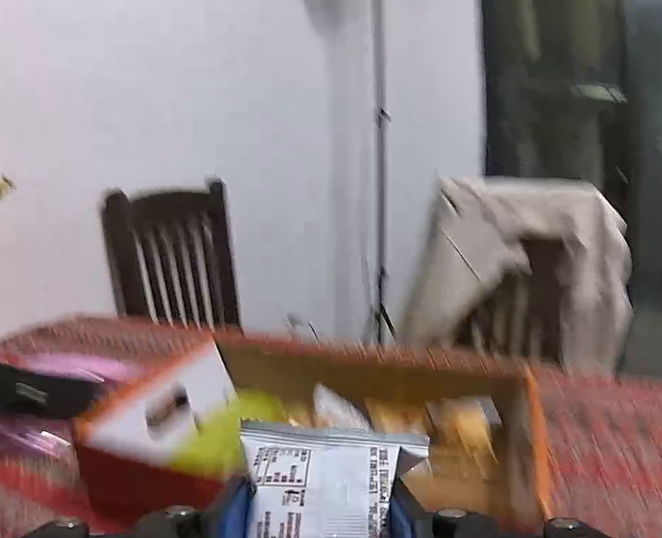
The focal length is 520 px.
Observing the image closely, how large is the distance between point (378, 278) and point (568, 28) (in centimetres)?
144.2

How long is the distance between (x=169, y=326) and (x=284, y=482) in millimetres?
731

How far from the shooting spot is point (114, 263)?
0.972 metres

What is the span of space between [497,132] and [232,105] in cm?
101.3

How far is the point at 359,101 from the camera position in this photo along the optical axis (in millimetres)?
1911

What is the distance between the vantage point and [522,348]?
4.052ft

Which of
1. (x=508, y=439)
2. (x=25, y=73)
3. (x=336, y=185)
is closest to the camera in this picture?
(x=508, y=439)

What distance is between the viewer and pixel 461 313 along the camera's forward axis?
49.26 inches

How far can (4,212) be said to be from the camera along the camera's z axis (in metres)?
0.742

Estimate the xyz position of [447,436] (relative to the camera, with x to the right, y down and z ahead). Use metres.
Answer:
(0.100, 0.139, 0.411)

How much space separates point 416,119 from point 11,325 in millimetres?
1524

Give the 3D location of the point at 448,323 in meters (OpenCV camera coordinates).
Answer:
(0.293, 0.130, 1.259)

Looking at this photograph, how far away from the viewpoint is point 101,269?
0.966 meters

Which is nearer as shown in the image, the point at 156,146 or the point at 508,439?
the point at 508,439

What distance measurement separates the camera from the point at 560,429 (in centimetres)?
45.9

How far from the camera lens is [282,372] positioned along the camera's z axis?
50.8 centimetres

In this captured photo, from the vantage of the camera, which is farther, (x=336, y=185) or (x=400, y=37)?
(x=336, y=185)

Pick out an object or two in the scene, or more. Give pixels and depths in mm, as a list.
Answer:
- silver snack packet [319,526]: 111 mm
- light stand [378,144]: 1710 mm
